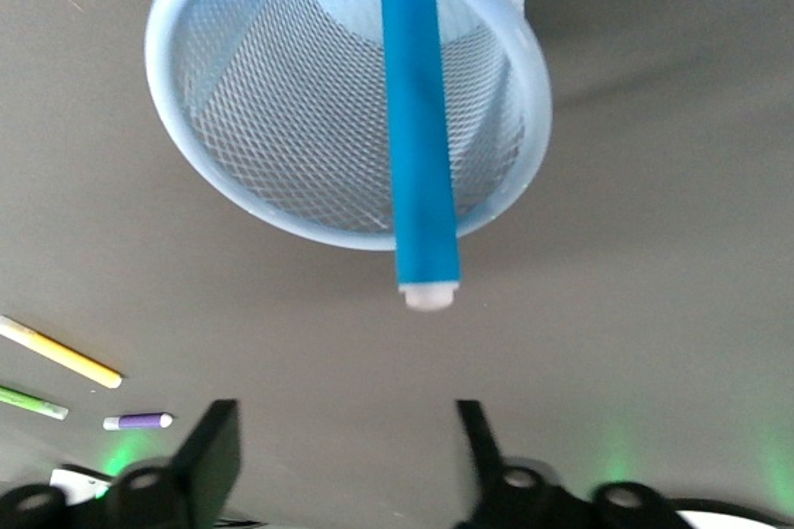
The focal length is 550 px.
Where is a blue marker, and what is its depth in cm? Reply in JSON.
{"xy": [425, 213], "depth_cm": 13.1}
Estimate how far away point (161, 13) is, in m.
0.10
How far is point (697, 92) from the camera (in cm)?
20.1
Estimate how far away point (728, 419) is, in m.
0.38
